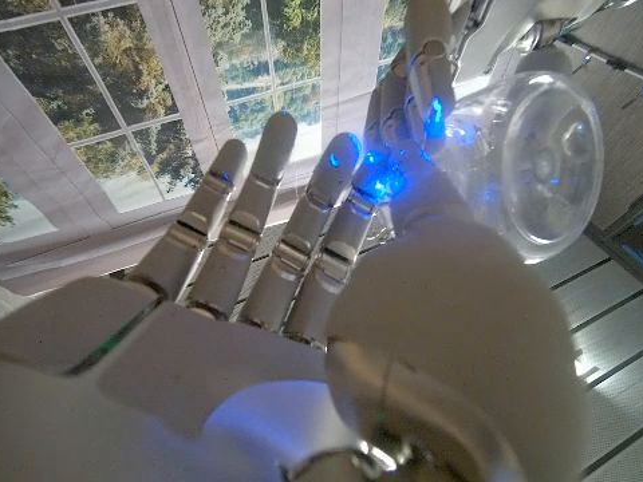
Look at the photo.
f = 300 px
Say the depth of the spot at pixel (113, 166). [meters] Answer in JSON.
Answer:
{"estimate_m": 0.648}
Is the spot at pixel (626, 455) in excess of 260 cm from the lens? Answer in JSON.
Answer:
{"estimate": false}
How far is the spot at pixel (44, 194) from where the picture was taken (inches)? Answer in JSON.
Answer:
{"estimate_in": 24.6}
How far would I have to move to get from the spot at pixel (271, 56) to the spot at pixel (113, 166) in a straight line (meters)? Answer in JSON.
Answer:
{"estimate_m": 0.417}
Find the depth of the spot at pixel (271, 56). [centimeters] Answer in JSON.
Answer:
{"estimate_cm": 63.4}
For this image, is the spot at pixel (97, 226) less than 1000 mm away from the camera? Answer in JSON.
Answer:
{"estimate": true}
